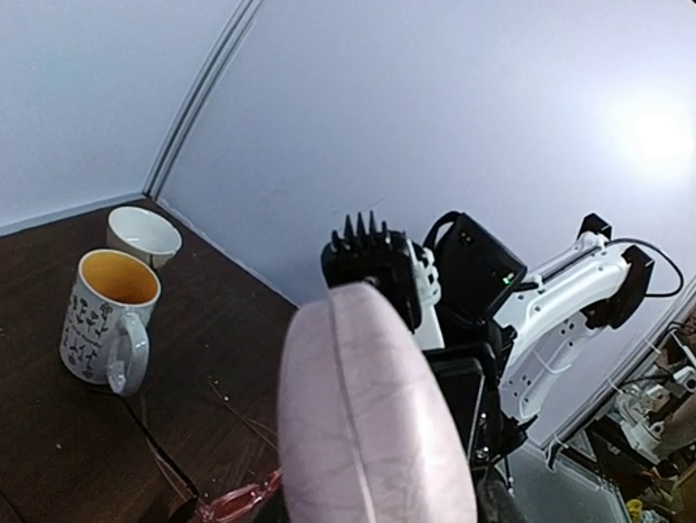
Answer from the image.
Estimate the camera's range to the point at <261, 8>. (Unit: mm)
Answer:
754 millimeters
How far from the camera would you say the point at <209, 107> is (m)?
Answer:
0.823 meters
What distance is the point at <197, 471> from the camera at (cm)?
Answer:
39.9 centimeters
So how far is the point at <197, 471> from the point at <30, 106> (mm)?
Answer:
487 millimeters
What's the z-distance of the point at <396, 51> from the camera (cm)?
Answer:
71.7 centimeters
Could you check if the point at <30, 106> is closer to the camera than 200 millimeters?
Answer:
nope
